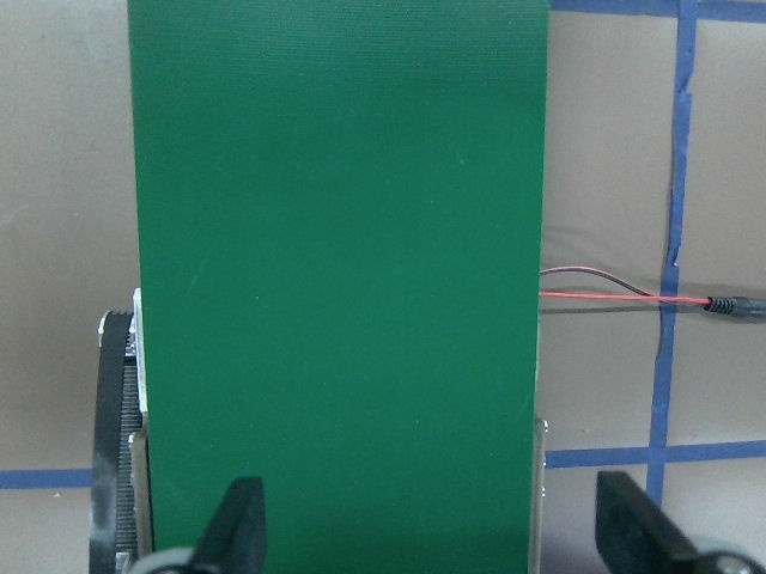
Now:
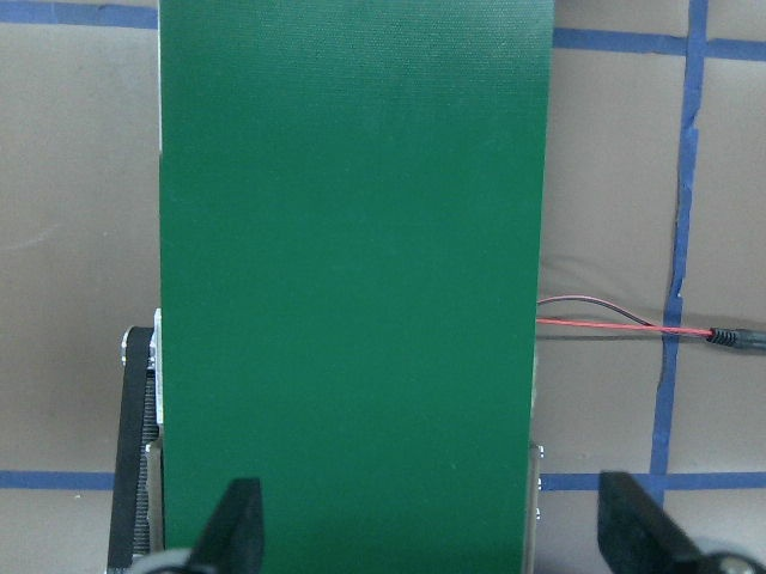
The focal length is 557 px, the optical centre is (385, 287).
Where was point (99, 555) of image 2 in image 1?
[81, 555]
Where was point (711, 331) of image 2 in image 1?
[709, 300]
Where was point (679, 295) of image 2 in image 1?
[675, 264]
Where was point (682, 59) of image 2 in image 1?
[674, 20]
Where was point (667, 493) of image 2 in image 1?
[667, 466]
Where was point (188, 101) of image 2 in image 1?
[162, 61]
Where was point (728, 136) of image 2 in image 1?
[721, 100]
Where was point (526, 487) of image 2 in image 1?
[532, 463]
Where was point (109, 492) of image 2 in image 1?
[89, 488]
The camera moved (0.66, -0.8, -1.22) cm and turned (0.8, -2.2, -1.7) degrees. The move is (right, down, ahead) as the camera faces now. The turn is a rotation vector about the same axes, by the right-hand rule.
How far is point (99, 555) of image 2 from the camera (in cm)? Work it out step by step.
Same point in image 1: (81, 555)
Lens distortion: small
Corrected for the turn = (81, 555) rotated by (-0.8, 2.2, 1.7) degrees = (99, 550)
Parallax in y = 550 - 555 = -5 px, too small to triangulate
Estimated depth: about 30.2 cm
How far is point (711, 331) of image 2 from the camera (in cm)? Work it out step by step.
Same point in image 1: (709, 300)
Lens distortion: small
Corrected for the turn = (709, 300) rotated by (-0.8, 2.2, 1.7) degrees = (738, 318)
Parallax in x = 738 - 711 = 27 px
Pixels from centre = 738 - 385 = 353 px
Depth = (focal length * move right - pixels from centre * move ahead) / parallax = (557 * 0.66 - 353 * (-1.22)) / 27 = (367.62 - (-430.66)) / 27 = 798.28 / 27 = 29.6 cm
